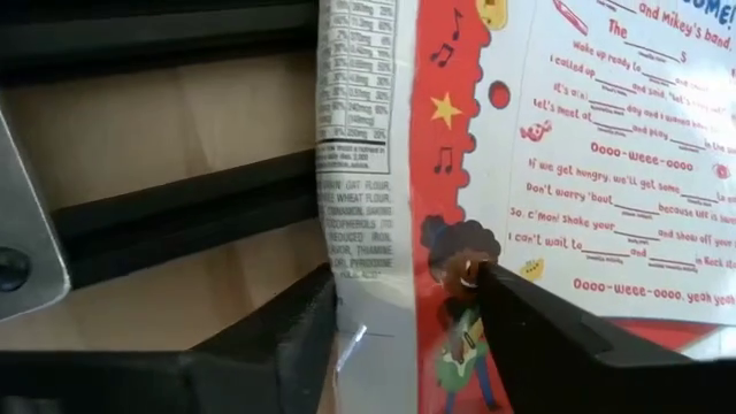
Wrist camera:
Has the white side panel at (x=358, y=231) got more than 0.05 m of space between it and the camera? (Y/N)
Y

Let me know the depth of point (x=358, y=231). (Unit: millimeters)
I'd say 90 mm.

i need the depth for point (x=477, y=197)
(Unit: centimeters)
Estimated at 10.2 cm.

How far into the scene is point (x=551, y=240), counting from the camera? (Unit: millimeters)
I'd estimate 110 mm.

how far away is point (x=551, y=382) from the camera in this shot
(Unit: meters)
It's roughly 0.069 m from the lens.

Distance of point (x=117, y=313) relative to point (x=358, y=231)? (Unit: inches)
About 3.0 in.

